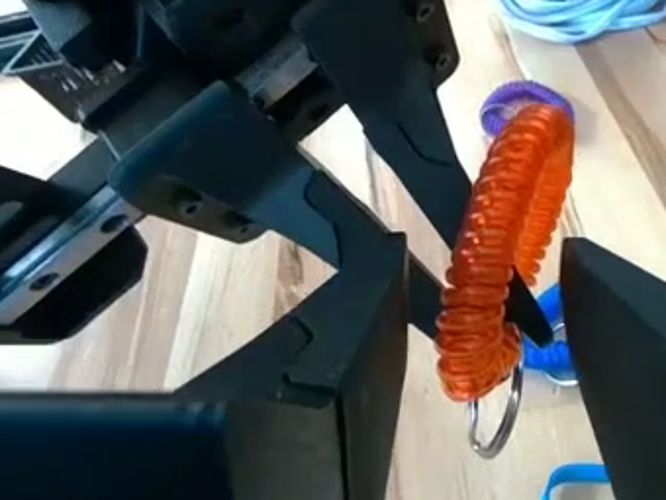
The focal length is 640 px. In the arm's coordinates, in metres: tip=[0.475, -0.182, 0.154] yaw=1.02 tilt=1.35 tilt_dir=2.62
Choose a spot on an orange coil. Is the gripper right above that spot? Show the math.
Orange coil: at (525, 175)
Where the gripper would land: (485, 274)
Gap right in the picture ≈ 0.008 m
Gap up in the picture ≈ 0.007 m
Picture right, in the arm's axes = (cos(yaw), sin(yaw)) = (cos(1.02), sin(1.02)) = (0.523, 0.852)
Picture up, in the arm's axes = (-sin(yaw), cos(yaw)) = (-0.852, 0.523)
Move = gap right × picture right + gap up × picture up = 0.008 × (0.523, 0.852) + 0.007 × (-0.852, 0.523) = (-0.002, 0.010) m
Goal = tip + move = (0.475, -0.182) + (-0.002, 0.010) = (0.473, -0.172) m
Length of the move = √((-0.002)² + 0.010²) = 0.010 m
Lined up (within 0.02 m)? 0.010 < 0.02, so yes
